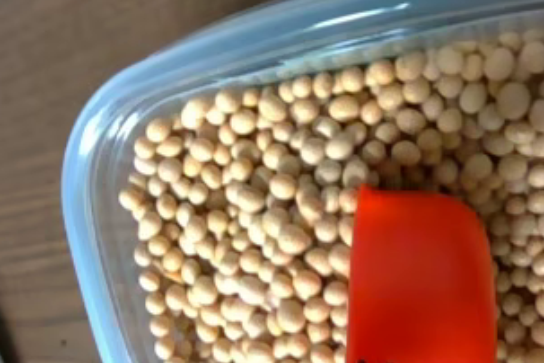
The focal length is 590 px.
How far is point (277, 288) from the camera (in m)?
0.160
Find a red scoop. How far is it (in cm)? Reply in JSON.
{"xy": [422, 288], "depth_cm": 11.3}
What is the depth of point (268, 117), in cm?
14.9
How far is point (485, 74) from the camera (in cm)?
13.4
